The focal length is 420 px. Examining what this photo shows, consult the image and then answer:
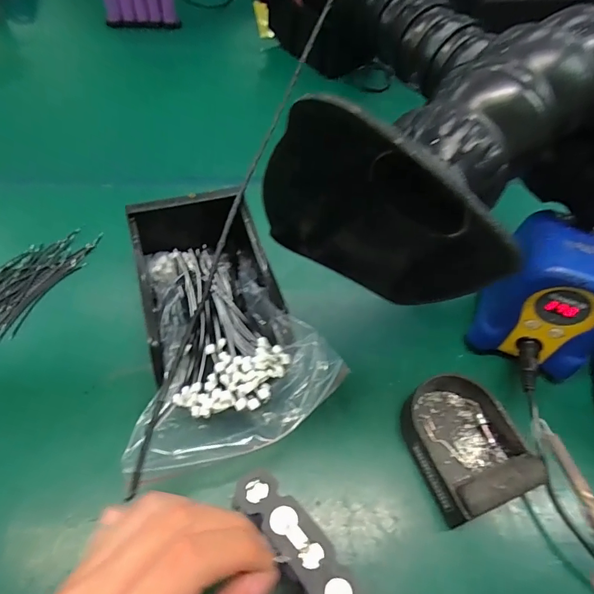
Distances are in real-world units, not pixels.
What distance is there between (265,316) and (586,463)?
0.977ft

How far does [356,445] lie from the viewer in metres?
0.347

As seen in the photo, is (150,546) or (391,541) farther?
(391,541)

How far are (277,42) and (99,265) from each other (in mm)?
529

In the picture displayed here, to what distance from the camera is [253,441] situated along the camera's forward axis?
0.925 ft

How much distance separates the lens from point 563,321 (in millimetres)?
338

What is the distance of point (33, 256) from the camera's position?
42.5 centimetres

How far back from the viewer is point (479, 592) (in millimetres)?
285

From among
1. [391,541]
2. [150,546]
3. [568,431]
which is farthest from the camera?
[568,431]

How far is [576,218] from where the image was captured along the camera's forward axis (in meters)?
0.348

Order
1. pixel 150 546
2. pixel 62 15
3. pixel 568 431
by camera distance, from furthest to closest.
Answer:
pixel 62 15
pixel 568 431
pixel 150 546

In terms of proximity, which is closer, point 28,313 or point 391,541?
point 391,541

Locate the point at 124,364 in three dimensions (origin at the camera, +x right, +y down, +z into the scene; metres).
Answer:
(-0.167, 0.065, 0.411)

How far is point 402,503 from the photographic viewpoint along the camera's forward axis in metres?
0.318

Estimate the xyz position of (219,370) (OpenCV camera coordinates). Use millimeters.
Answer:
(-55, 52, 300)

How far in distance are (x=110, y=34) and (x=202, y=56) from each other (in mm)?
166

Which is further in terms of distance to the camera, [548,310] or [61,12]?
[61,12]

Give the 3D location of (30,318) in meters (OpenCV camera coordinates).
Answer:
(-0.243, 0.020, 0.387)

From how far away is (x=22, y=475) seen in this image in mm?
342

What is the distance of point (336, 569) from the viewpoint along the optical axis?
0.736ft

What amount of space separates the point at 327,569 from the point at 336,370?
130 mm

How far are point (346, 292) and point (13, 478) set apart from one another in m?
0.325

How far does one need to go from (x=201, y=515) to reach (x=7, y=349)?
28.7 cm
